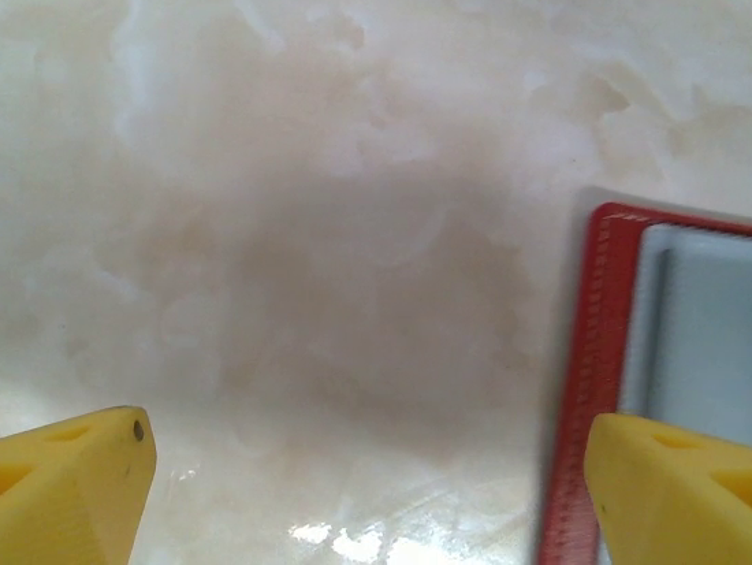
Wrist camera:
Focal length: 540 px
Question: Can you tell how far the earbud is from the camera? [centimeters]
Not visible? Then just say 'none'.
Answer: none

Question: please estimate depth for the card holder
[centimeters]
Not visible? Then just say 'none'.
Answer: ~13.1 cm

